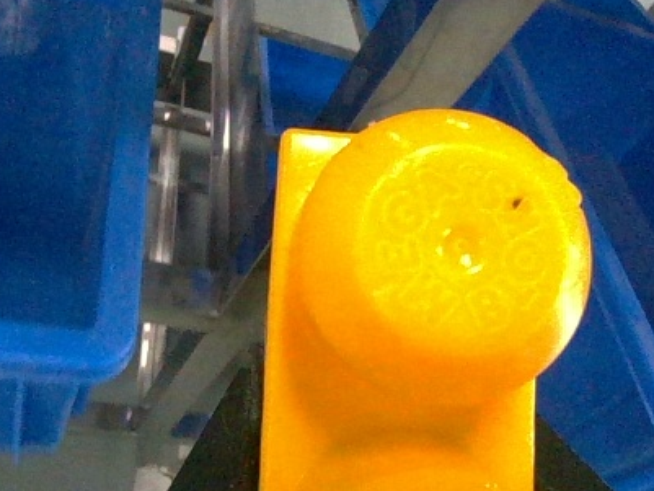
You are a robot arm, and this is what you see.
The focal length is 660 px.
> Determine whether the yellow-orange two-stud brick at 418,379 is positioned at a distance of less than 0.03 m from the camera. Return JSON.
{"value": false}
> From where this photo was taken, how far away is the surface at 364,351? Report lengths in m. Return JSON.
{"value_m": 0.063}
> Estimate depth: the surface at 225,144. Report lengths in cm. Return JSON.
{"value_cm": 66.6}
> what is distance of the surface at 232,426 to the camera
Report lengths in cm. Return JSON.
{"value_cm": 7.2}
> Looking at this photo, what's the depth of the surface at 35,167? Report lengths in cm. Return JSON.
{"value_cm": 49.7}
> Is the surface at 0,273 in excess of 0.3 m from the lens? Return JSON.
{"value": true}
